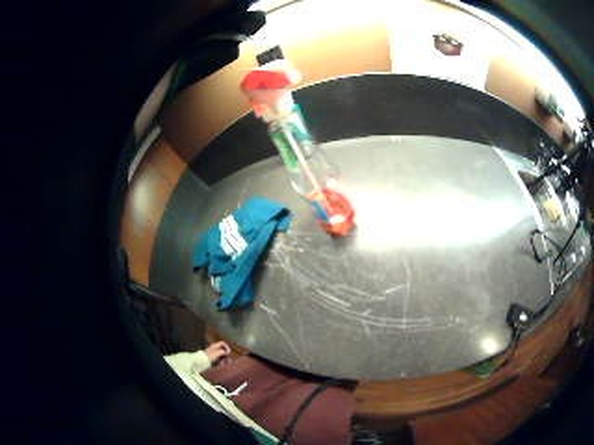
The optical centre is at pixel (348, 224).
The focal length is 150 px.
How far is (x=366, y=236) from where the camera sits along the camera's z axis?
0.991ft

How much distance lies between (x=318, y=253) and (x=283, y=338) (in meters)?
0.200

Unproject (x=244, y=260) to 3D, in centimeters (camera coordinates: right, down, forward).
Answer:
(-22.7, 7.9, 27.6)

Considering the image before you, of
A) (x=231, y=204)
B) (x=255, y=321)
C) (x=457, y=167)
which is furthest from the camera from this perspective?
(x=231, y=204)

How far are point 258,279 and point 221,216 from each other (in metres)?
0.339

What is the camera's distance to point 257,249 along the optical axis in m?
0.297

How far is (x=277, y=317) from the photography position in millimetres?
255

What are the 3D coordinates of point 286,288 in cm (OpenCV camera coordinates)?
(-12.9, 13.4, 28.4)

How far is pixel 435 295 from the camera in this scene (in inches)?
8.75

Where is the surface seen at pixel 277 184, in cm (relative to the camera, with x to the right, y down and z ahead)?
(-21.9, -12.4, 43.0)

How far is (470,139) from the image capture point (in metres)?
0.371

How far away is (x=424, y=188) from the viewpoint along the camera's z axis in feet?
1.068

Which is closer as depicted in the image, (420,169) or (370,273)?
(370,273)

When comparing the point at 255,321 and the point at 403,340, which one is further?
the point at 255,321

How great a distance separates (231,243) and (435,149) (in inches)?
26.15

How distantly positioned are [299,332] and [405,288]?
21.7cm

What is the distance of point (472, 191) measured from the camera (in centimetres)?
29.6

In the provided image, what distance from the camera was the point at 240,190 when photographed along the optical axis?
479mm

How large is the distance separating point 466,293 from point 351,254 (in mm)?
242

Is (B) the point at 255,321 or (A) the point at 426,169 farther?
(A) the point at 426,169

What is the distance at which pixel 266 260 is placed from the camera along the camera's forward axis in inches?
12.74

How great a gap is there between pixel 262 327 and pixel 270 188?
1.287ft

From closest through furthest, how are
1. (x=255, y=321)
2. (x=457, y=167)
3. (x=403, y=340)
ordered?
1. (x=403, y=340)
2. (x=255, y=321)
3. (x=457, y=167)
